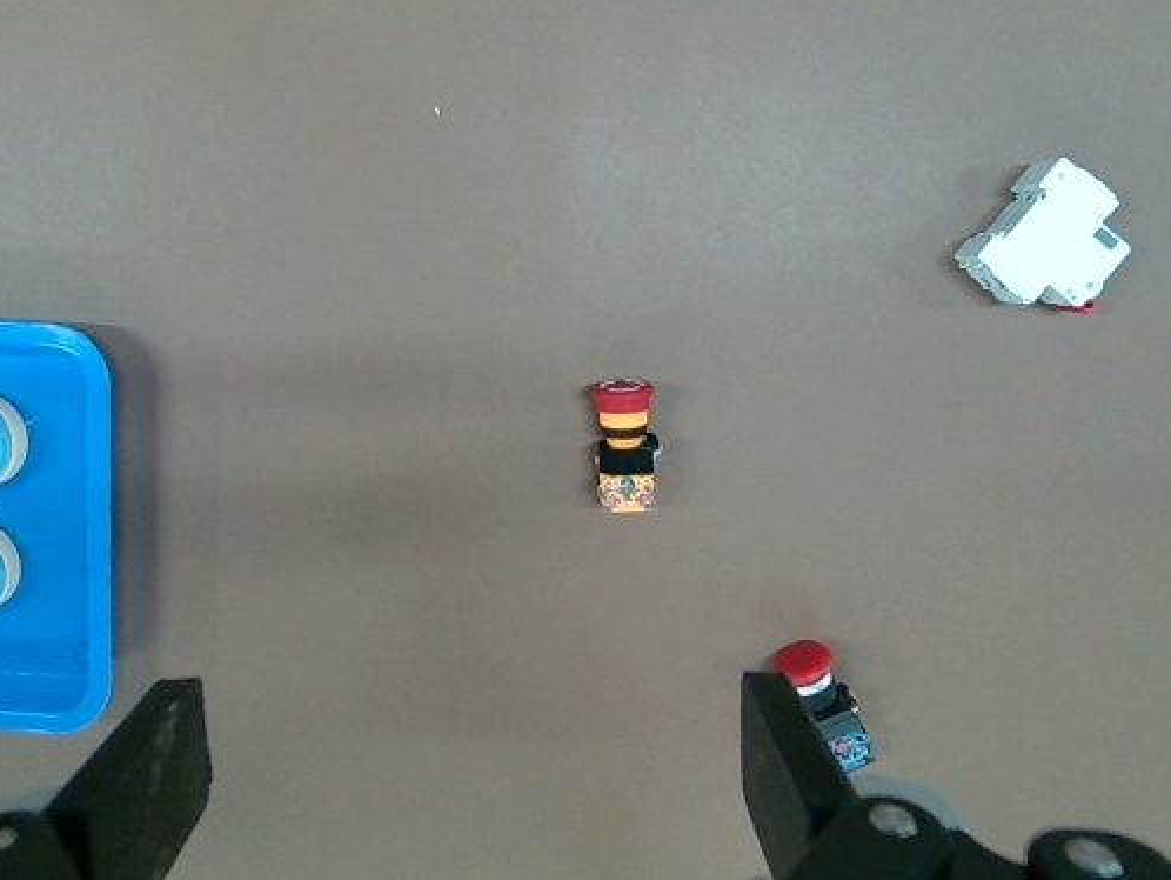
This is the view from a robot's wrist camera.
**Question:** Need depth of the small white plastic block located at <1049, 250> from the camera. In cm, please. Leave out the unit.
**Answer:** 51.8

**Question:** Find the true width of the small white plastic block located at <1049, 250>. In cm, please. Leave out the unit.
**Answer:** 8.3

